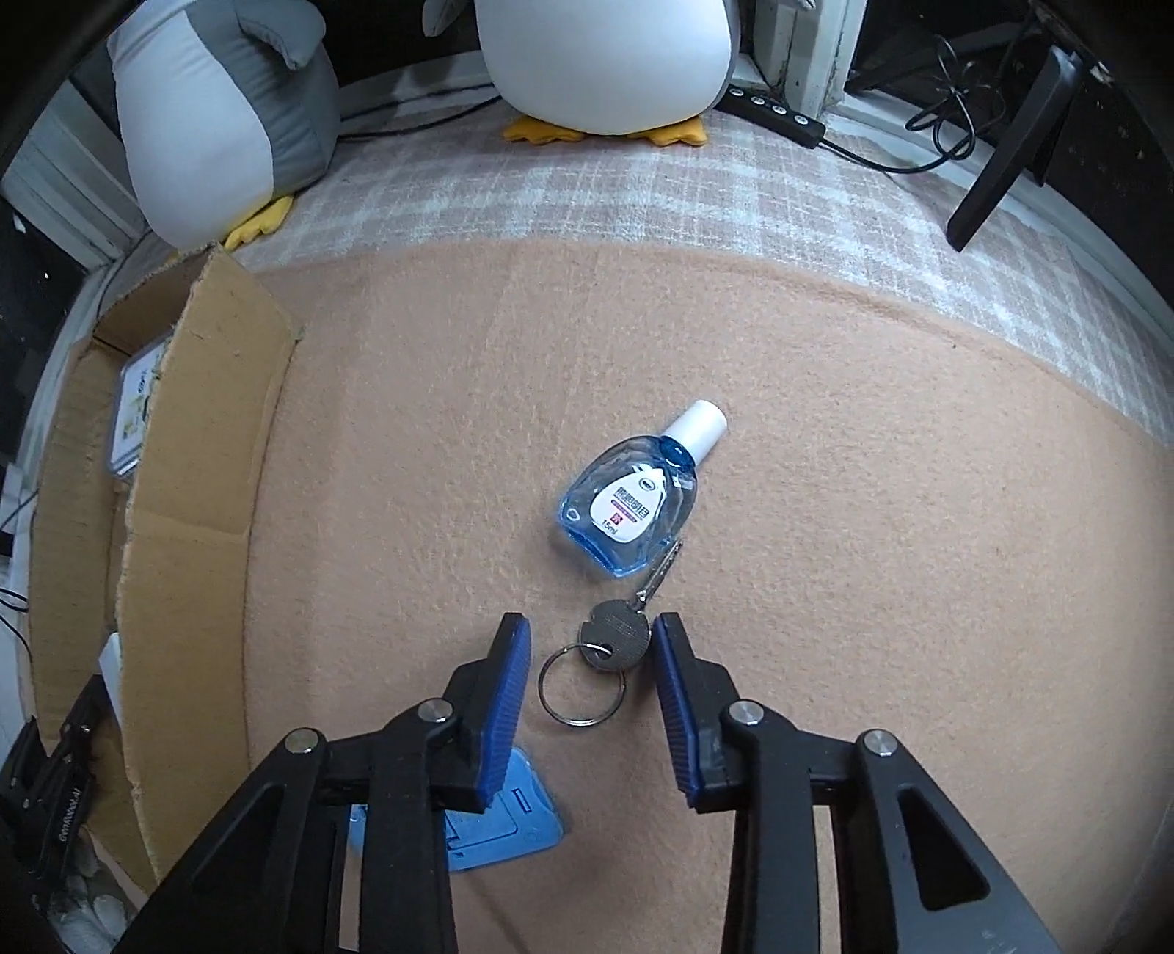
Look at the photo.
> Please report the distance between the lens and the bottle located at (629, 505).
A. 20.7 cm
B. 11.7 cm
B
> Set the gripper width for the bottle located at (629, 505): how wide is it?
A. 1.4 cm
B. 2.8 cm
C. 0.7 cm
B
